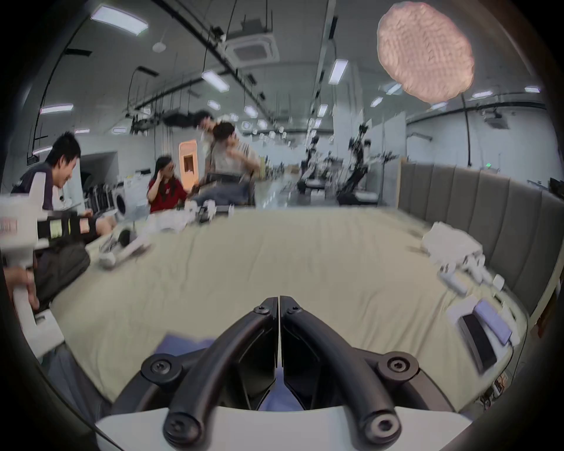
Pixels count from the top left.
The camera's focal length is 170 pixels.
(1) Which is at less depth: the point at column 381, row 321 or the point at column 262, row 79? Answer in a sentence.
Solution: The closer one is the point at column 381, row 321.
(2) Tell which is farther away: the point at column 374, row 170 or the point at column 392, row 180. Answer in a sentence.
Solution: The point at column 374, row 170 is the more distant one.
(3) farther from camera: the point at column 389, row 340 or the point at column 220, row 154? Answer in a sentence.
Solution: It would be the point at column 220, row 154.
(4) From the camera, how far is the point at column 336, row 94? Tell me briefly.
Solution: Maybe 15.1 ft.
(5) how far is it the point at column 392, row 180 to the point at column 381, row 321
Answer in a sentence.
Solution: That's roughly 10.5 ft.
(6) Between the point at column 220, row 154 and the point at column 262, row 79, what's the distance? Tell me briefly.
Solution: Around 20.4 ft, point to point.
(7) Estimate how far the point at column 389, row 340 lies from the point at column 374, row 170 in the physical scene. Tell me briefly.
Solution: About 13.2 ft.
